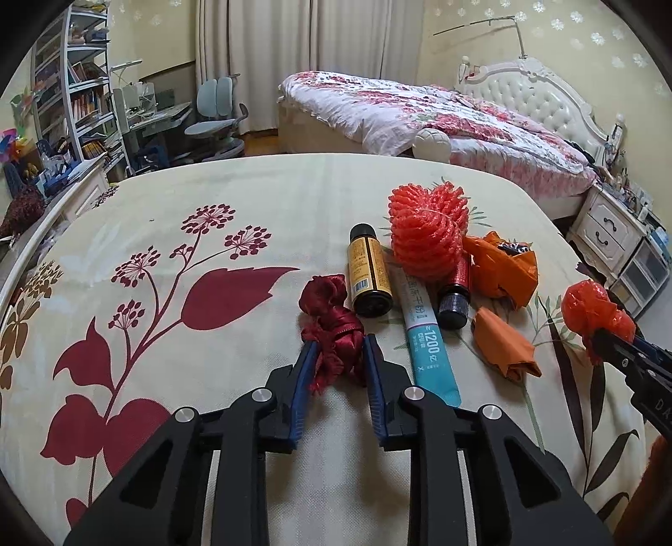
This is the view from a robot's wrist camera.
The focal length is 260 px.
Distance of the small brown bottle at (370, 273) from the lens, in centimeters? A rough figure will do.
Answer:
15 centimeters
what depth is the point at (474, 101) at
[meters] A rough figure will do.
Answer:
1.39 meters
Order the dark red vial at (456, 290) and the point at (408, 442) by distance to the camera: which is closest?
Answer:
the point at (408, 442)
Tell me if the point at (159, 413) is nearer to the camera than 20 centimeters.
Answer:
yes
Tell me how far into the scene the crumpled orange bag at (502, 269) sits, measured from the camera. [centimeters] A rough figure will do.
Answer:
15 centimeters
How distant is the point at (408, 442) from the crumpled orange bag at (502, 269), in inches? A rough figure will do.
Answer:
5 inches
